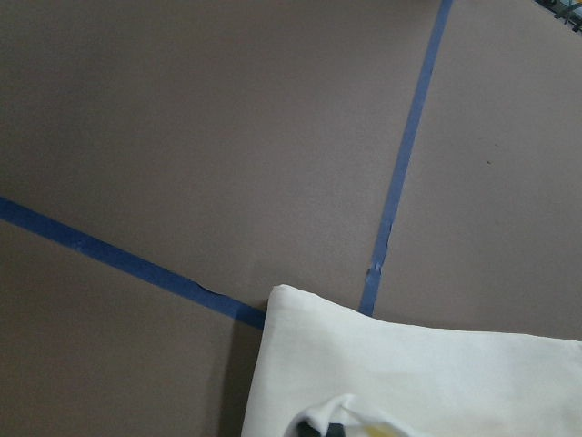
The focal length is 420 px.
I'm wondering how far the spot at (545, 188) is from the spot at (101, 411).
[1] 0.787 m [2] 0.360 m [3] 1.724 m
-> 2
Tell me the distance from the camera to the spot at (101, 411).
[1] 0.104 m [2] 0.028 m [3] 0.054 m [4] 0.201 m
-> 4
How far off is the spot at (159, 244) from whoever took this picture?
[1] 0.350 m [2] 0.232 m [3] 0.526 m [4] 0.791 m
-> 2
depth of the spot at (216, 56) relative to the spot at (223, 355), how much more
[1] 0.035 m [2] 0.054 m
-> 2
